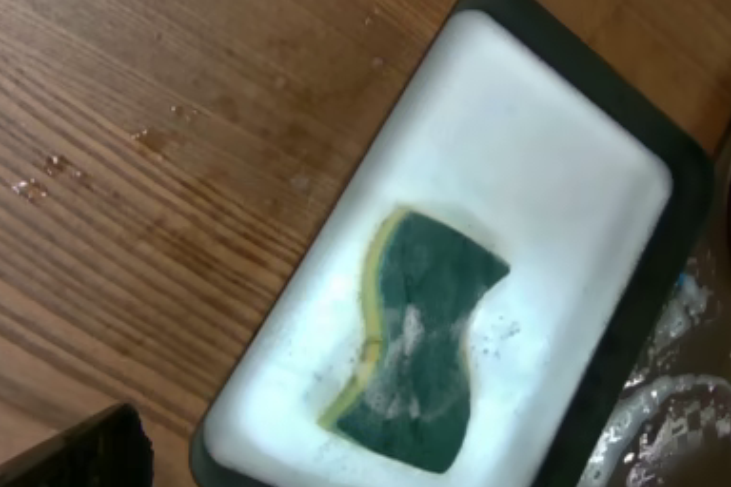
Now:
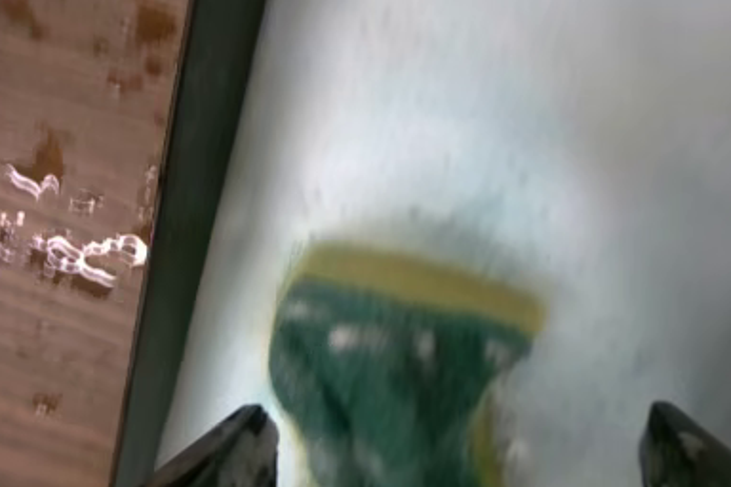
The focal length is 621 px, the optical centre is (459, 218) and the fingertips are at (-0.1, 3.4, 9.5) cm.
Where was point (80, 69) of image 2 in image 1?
[249, 142]
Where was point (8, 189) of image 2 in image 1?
[174, 195]
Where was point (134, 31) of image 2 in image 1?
[285, 131]
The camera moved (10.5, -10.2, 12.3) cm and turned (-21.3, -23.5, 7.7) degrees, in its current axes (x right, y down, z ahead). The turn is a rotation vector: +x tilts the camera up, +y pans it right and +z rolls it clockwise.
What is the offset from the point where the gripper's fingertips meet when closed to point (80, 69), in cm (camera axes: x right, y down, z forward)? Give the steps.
In image 1: (249, 142)
Lens distortion: small
Without the rotation = (249, 142) rotated by (21.3, 23.5, -7.7) degrees = (480, -92)
Shift in x = 480 - 80 = 400 px
Pixels from centre = 480 - 459 = 21 px
Depth = (focal length * move right - pixels from centre * move ahead) / shift = (621 * 10.5 - 21 * 12.3) / 400 = (6520.5 - 258.3) / 400 = 6262.2 / 400 = 15.7 cm
Right of the camera = (x - centre x) * depth / focal length = (80 - 459) * 15.7 / 621 = -9.6 cm
Down from the camera = (y - centre y) * depth / focal length = (69 - 218) * 15.7 / 621 = -3.8 cm
Offset = (right, down, depth) - fingertips = (-9.6, -3.8, 15.7) - (-0.1, 3.4, 9.5) = (-9.5, -7.2, 6.2) cm
If I closed now, would that point be between the fingertips? no
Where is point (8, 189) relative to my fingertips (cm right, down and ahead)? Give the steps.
In image 1: (174, 195)
Lens distortion: small
Without the rotation = (174, 195) rotated by (21.3, 23.5, -7.7) degrees = (422, -17)
Shift in x = 422 - 8 = 414 px
Pixels from centre = 422 - 459 = -37 px
Depth = (focal length * move right - pixels from centre * move ahead) / shift = (621 * 10.5 - (-37) * 12.3) / 414 = (6520.5 - (-455.1)) / 414 = 6975.6 / 414 = 16.8 cm
Right of the camera ≈ -12.4 cm
Down from the camera ≈ -0.8 cm
Offset = (right, down, depth) - fingertips = (-12.4, -0.8, 16.8) - (-0.1, 3.4, 9.5) = (-12.3, -4.2, 7.3) cm
If I closed now, would that point be between the fingertips? no
